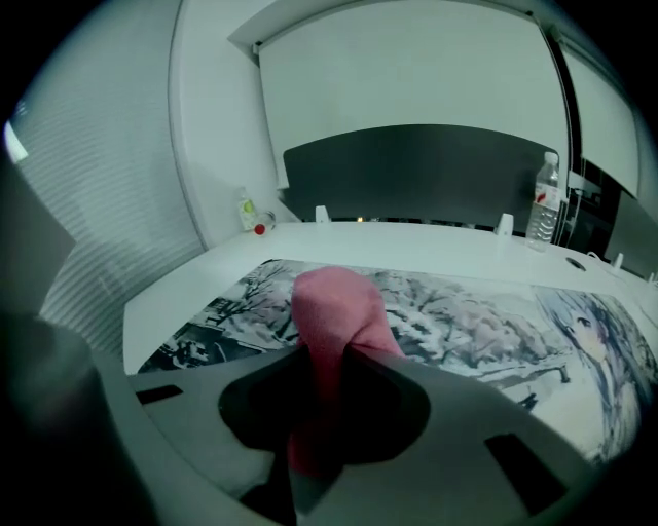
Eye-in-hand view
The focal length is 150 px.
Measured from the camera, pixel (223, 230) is 0.538 m away.
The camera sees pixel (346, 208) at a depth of 0.450 m.
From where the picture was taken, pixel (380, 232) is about 0.364 m away.
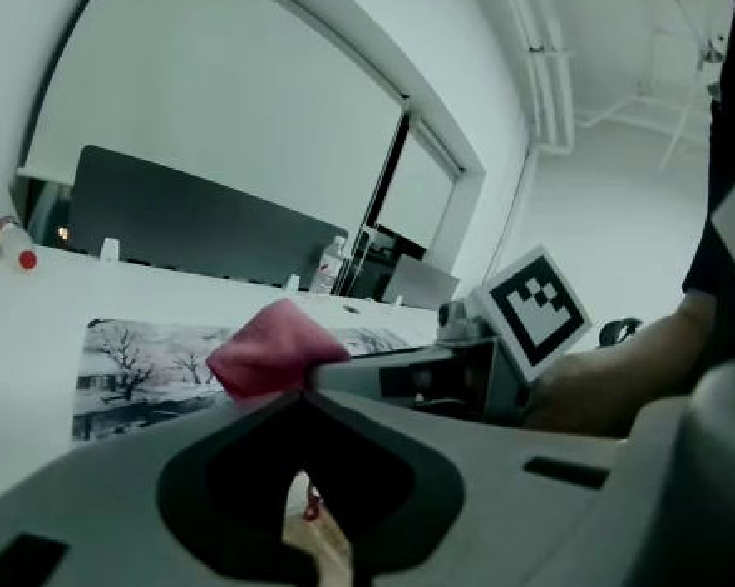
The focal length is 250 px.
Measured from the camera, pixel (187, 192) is 0.451 m away.
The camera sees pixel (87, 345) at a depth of 0.195 m.
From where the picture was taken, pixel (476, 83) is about 1.260 m away.
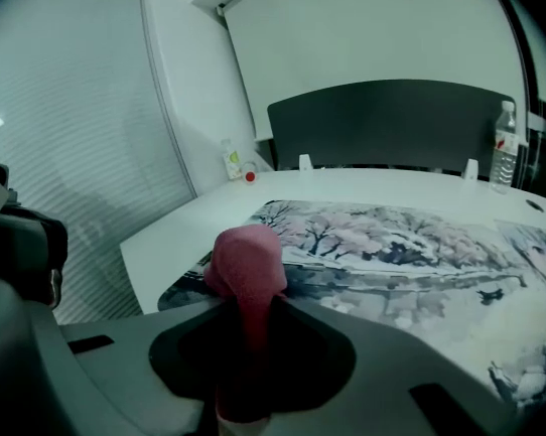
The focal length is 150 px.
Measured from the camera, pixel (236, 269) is 0.102 m away.
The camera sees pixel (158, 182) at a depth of 0.447 m.
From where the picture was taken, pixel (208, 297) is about 0.149 m away.
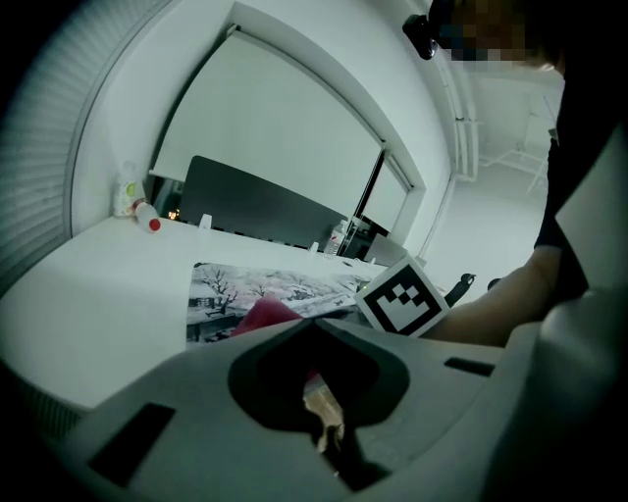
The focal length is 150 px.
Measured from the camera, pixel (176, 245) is 0.321 m away.
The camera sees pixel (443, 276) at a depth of 2.139 m.
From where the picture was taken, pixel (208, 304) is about 0.219 m away.
